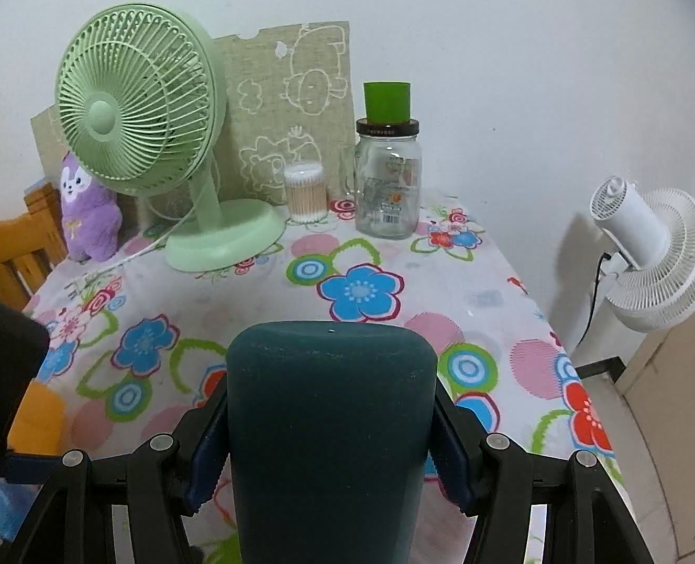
**Question:** Where in the image do you see a purple plush, and how far from the camera (in millimetres)?
**Answer:** column 86, row 210, 371 mm

**Question:** At which pixel can you see the dark teal cup, and how far away, in millimetres?
**Answer:** column 327, row 456, 76 mm

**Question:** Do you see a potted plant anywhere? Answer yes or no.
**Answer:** no

**Question:** Could you figure out which of the green fan and the spot at column 103, row 165 is farther away? Use a full sentence.
**Answer:** Out of the green fan and the spot at column 103, row 165, the one further from the camera is the spot at column 103, row 165.

**Question:** what is distance between the spot at column 90, row 87 and the spot at column 372, row 365
Measure in millimetres. Use a full sentence.
**Answer:** The spot at column 90, row 87 and the spot at column 372, row 365 are 334 mm apart.

**Question:** Report the depth value at the spot at column 164, row 179. Measure in millimetres. Use a full sentence.
**Answer:** The distance between the lens and the spot at column 164, row 179 is 283 mm.

**Question:** camera to the flowered tablecloth near column 368, row 294 distance pls
Measure in millimetres. Use a full sentence.
**Answer:** Looking through the camera, the flowered tablecloth near column 368, row 294 is about 316 mm away.

